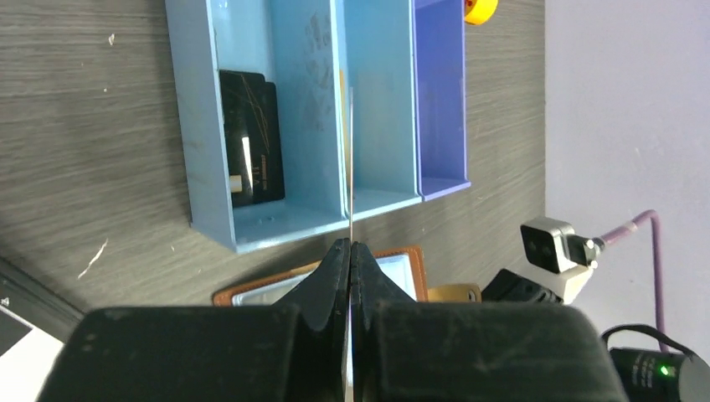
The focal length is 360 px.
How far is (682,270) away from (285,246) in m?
0.652

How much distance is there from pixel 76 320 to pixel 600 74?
71.4 cm

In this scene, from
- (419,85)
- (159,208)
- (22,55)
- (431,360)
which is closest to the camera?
(431,360)

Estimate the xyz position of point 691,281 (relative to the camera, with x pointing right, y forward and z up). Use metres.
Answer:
(0.535, 0.570, -0.128)

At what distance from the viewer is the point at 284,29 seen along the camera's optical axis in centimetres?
24.2

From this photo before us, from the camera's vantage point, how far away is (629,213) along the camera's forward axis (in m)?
0.601

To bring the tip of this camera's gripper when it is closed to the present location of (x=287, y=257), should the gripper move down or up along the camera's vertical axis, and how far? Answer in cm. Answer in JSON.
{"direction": "down", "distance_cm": 2.7}

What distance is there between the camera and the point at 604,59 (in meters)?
0.566

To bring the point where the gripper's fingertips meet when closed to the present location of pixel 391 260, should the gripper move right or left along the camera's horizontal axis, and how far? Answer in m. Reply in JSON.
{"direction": "right", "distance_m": 0.030}

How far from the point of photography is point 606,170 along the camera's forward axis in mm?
605

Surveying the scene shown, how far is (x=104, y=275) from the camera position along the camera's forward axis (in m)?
0.206

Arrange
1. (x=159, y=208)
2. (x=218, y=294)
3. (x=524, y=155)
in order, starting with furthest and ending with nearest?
(x=524, y=155) > (x=218, y=294) > (x=159, y=208)

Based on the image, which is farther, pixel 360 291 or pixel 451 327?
pixel 360 291

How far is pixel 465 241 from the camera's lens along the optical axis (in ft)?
1.589

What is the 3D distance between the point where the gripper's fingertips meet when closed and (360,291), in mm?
61

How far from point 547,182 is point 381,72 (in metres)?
0.523

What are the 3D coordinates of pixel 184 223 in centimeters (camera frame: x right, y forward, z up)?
(-11.1, 23.5, -1.4)

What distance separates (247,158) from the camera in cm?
25.2

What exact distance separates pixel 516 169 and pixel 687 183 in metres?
0.249

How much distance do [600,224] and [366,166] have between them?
0.539 meters

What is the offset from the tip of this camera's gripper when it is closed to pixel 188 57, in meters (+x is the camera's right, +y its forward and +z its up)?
(-0.087, 0.046, 0.097)

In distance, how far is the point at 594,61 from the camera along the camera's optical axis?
57.5 centimetres

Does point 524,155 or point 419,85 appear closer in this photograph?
point 419,85

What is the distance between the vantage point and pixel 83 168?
195 millimetres

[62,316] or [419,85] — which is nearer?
[62,316]

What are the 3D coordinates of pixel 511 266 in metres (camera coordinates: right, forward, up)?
(0.258, 0.595, -0.108)

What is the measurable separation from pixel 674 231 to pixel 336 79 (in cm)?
63.6
